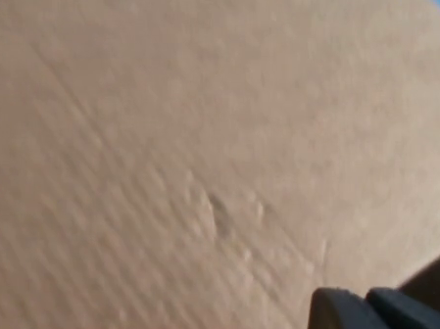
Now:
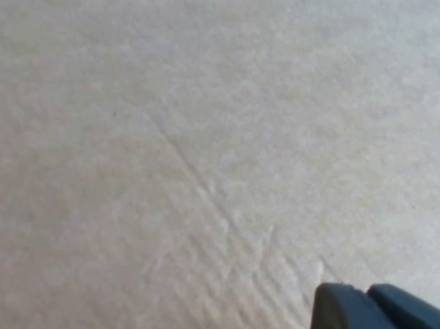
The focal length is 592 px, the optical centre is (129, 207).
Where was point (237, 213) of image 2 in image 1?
[110, 129]
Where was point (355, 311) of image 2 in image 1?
on the gripper
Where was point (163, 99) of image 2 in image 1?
[42, 25]
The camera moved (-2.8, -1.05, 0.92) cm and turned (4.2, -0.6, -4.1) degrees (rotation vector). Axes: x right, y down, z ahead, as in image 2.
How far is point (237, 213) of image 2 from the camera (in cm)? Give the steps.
In image 1: (110, 129)
Lens distortion: small
With the camera's turn undone = (110, 129) rotated by (-4.2, 0.6, 4.1) degrees = (120, 172)
Disparity in x = 120 - 237 = -117 px
Pixels from centre = 120 - 129 = -9 px
Depth = (focal length * move right - pixels from centre * move ahead) / disparity = (592 * (-2.8) - (-9) * 0.92) / (-117) = (-1657.6 - (-8.28)) / (-117) = -1649.32 / (-117) = 14.1 cm
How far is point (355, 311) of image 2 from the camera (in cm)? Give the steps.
In image 1: it moves with the camera, so can't triangulate
Estimated depth: about 10.3 cm
